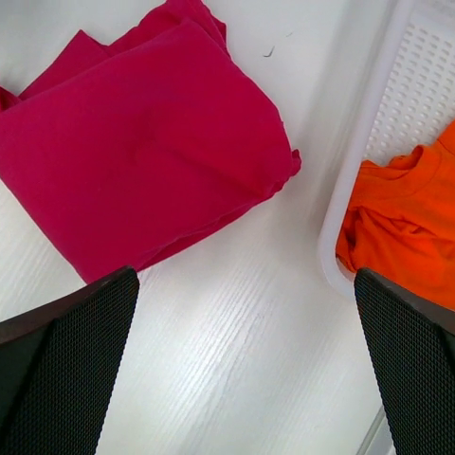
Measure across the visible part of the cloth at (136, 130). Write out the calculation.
Physical span ≈ 21.8 cm
Edges: (16, 196), (243, 73)
Span in the image = sqrt((243 - 16)^2 + (196 - 73)^2) = 258 px
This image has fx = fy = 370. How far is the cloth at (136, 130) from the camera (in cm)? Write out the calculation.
Depth = focal length * physical span / span in the image = 370 * 21.8 / 258 = 31.3 cm
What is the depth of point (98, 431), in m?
0.112
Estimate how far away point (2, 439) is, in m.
0.072
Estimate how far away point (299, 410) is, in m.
0.365
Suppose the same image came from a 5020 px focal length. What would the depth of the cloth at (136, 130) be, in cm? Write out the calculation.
Depth = focal length * physical span / span in the image = 5020 * 21.8 / 258 = 424.2 cm
